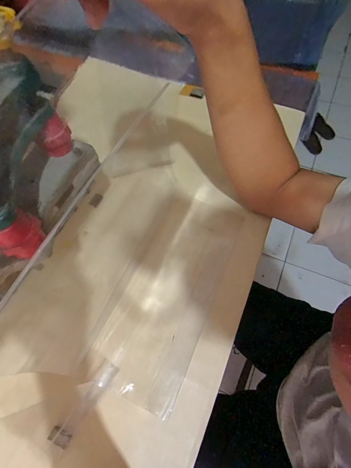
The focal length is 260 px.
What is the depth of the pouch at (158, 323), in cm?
35.2
